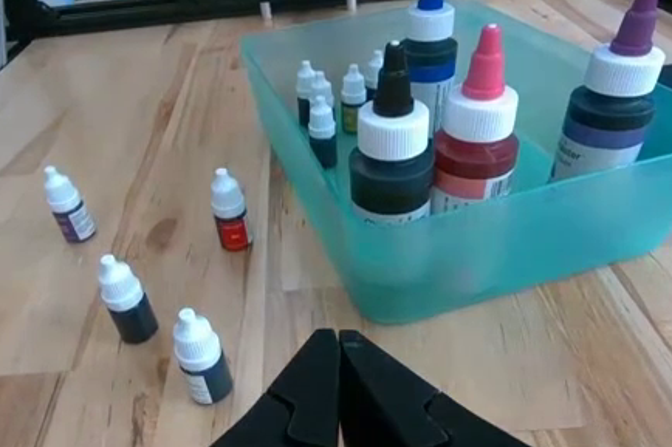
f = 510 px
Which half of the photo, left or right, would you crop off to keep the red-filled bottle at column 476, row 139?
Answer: Left
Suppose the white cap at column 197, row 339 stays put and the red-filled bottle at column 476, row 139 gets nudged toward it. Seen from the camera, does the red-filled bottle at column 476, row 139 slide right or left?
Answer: Left
